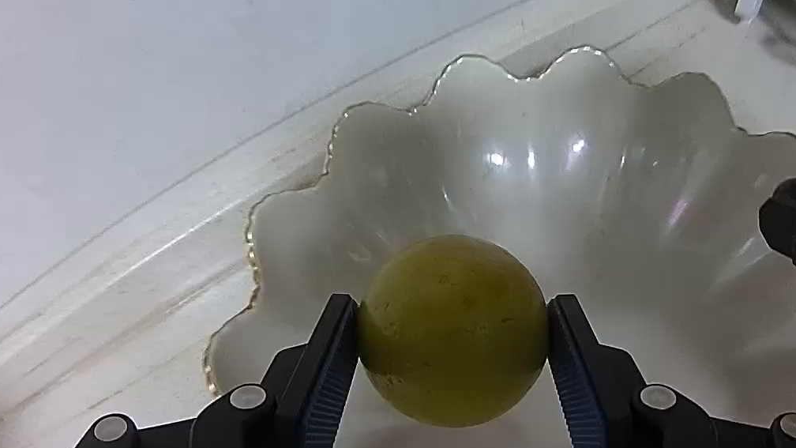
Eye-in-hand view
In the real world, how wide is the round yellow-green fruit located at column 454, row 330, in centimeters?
4.2
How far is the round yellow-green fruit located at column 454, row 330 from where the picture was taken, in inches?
3.6
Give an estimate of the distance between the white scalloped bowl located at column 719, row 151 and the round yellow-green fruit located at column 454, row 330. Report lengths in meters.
0.191
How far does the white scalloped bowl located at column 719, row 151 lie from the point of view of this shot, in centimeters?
21.9
